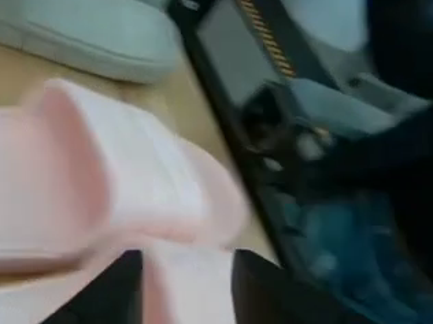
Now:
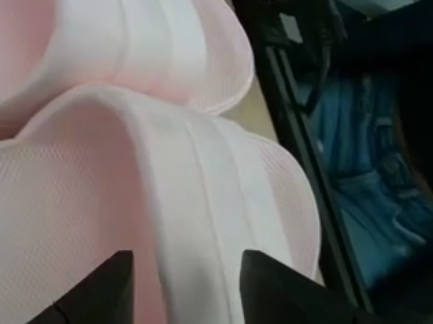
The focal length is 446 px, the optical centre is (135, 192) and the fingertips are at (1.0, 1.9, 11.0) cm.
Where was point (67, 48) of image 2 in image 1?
[115, 215]
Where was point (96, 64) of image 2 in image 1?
[132, 223]
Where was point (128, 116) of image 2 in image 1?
[153, 254]
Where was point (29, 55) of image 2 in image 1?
[88, 217]
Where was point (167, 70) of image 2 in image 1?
[178, 220]
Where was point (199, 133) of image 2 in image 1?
[200, 263]
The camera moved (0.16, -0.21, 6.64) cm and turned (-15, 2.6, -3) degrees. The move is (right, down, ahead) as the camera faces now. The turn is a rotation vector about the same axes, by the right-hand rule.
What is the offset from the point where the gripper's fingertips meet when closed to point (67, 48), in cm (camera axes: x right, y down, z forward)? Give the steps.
In image 1: (115, 215)
Lens distortion: small
Corrected for the turn = (115, 215) rotated by (15, -2.6, 3) degrees = (96, 95)
Shift in y = 95 - 48 = 47 px
Pixels from centre = 95 - 192 = -97 px
Depth = (focal length * move down - pixels from centre * move ahead) / shift = (446 * (-0.21) - (-97) * 6.64) / 47 = (-93.66 - (-644.08)) / 47 = 550.42 / 47 = 11.7 cm
Right of the camera = (x - centre x) * depth / focal length = (67 - 135) * 11.7 / 446 = -1.8 cm
Down from the camera = (y - centre y) * depth / focal length = (48 - 192) * 11.7 / 446 = -3.8 cm
From the fingertips = (right, down, depth) - fingertips = (-1.8, -3.8, 11.7) - (1.0, 1.9, 11.0) = (-2.8, -5.7, 0.7) cm
Is that point where the fingertips would close? no
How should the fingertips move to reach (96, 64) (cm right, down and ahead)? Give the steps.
In image 1: (132, 223)
Lens distortion: small
Corrected for the turn = (132, 223) rotated by (15, -2.6, 3) degrees = (113, 104)
Shift in y = 104 - 64 = 40 px
Pixels from centre = 104 - 192 = -88 px
Depth = (focal length * move down - pixels from centre * move ahead) / shift = (446 * (-0.21) - (-88) * 6.64) / 40 = (-93.66 - (-584.32)) / 40 = 490.66 / 40 = 12.3 cm
Right of the camera = (x - centre x) * depth / focal length = (96 - 135) * 12.3 / 446 = -1.1 cm
Down from the camera = (y - centre y) * depth / focal length = (64 - 192) * 12.3 / 446 = -3.5 cm
From the fingertips = (right, down, depth) - fingertips = (-1.1, -3.5, 12.3) - (1.0, 1.9, 11.0) = (-2.1, -5.4, 1.3) cm
Is that point where the fingertips would close? no
